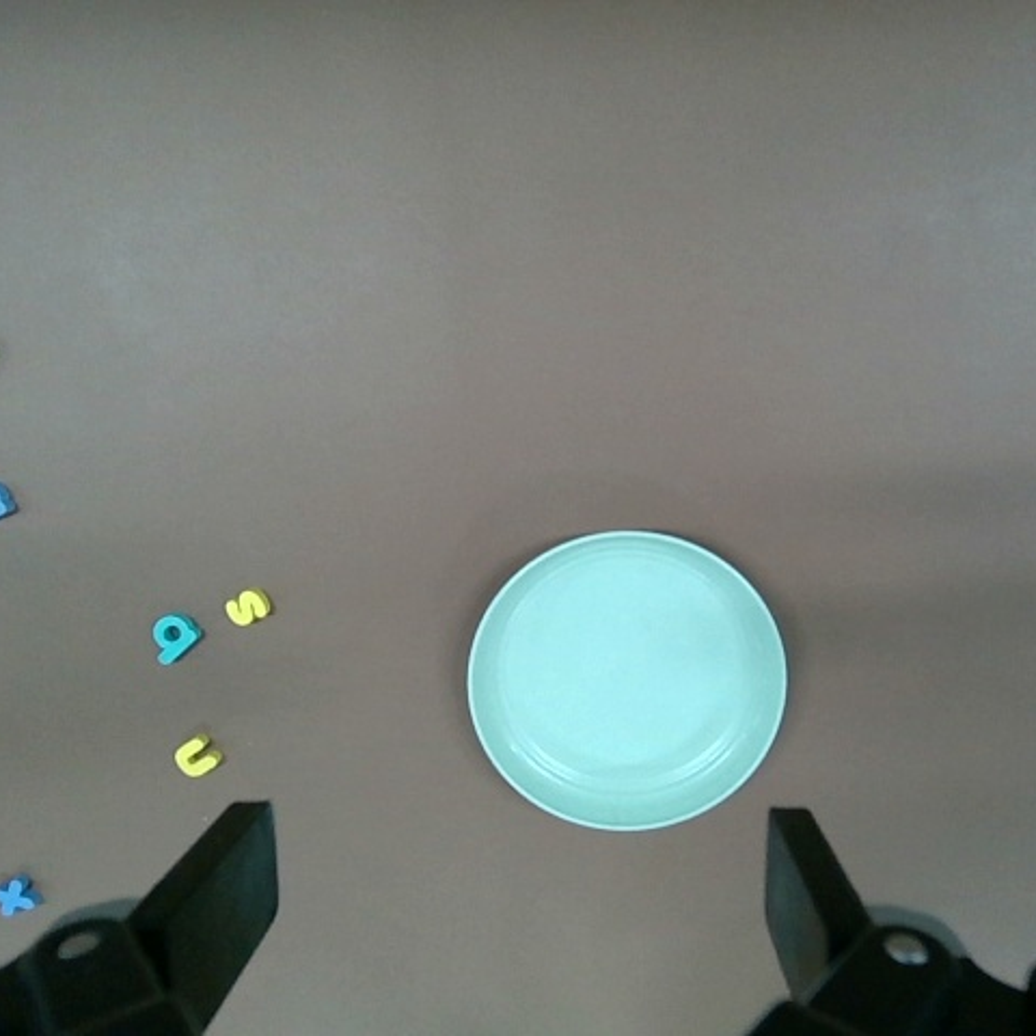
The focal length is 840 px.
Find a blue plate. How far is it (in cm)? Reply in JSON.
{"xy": [629, 657], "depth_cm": 53.6}
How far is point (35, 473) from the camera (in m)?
0.52
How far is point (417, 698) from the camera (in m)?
0.55
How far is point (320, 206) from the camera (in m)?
0.49
